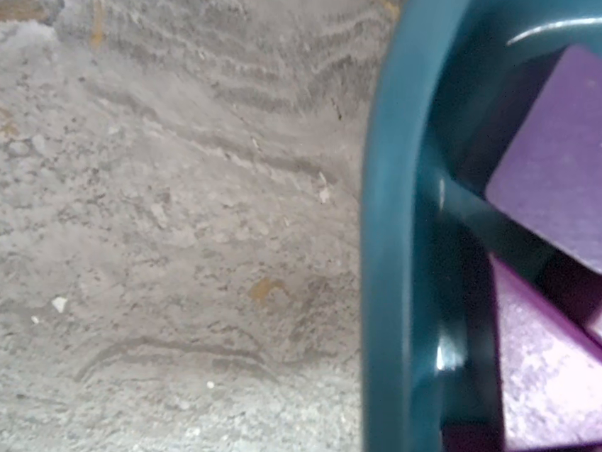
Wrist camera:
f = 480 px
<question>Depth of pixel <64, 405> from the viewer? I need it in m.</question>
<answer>~0.14 m.</answer>
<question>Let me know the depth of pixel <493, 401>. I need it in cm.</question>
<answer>~10 cm.</answer>
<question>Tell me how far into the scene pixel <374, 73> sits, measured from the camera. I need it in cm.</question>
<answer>~11 cm.</answer>
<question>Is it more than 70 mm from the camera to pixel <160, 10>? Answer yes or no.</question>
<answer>Yes.</answer>
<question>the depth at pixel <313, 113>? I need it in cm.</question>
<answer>~11 cm.</answer>
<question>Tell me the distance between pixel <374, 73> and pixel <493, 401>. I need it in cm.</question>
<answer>~7 cm.</answer>
